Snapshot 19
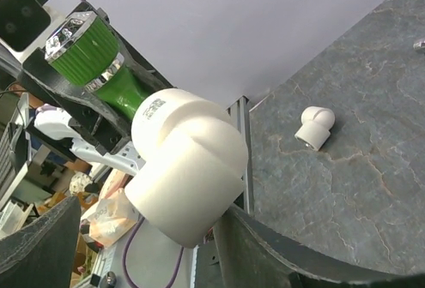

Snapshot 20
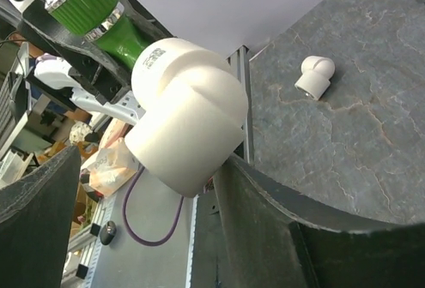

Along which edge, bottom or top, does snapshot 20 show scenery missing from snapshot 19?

Bottom.

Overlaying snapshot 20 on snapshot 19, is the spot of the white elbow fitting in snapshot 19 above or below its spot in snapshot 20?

Below.

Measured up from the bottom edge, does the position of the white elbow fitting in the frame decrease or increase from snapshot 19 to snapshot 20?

Increase.

